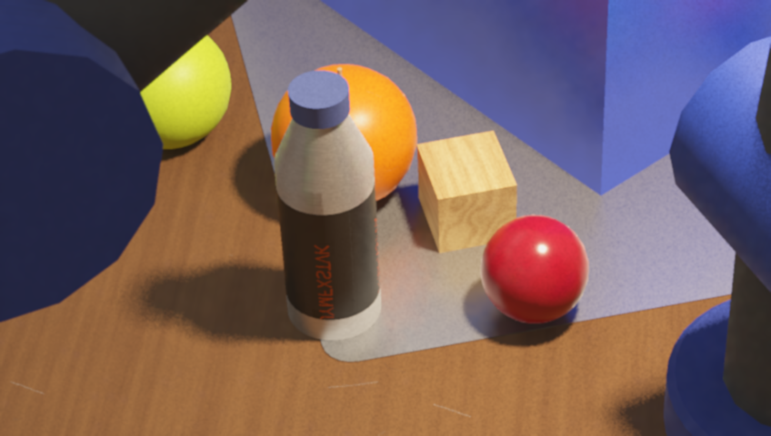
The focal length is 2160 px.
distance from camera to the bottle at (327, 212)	1078 mm
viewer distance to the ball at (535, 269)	1104 mm
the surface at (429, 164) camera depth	1181 mm
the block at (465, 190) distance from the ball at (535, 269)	80 mm
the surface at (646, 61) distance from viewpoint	1178 mm
